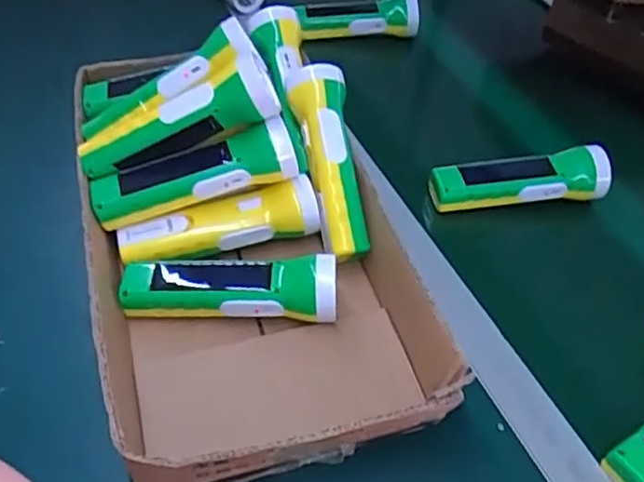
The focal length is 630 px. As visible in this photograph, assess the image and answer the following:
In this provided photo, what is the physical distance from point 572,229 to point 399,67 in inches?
14.70

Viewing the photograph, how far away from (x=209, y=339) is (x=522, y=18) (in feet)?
3.569

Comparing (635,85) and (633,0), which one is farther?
(635,85)

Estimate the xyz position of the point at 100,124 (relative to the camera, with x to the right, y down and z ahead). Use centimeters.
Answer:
(-18.9, -10.0, 53.3)

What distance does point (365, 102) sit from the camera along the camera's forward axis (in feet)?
3.100

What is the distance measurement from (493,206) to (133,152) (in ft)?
1.120

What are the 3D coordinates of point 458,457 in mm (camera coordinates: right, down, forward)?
(97, 154, 445)

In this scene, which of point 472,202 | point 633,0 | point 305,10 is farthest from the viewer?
point 305,10

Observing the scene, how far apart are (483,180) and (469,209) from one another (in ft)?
0.104

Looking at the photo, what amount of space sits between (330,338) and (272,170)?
14.5cm

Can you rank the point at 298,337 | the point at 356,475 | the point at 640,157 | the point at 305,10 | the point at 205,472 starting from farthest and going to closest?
the point at 640,157, the point at 305,10, the point at 298,337, the point at 356,475, the point at 205,472

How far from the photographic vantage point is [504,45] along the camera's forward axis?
1331 millimetres

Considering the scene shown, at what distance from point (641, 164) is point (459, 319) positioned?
0.581 meters

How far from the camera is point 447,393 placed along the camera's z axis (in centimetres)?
37.8

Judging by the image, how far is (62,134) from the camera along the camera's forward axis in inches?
35.82

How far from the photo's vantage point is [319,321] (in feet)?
1.603

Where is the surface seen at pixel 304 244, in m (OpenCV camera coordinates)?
(-0.016, 0.003, 0.552)

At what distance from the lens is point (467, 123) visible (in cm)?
99.6

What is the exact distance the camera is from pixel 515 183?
0.605 metres

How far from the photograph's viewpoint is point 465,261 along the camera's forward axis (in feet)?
2.239

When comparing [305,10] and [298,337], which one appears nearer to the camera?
[298,337]

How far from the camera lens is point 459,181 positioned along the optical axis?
1.960 ft

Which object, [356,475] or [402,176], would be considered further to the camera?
[402,176]
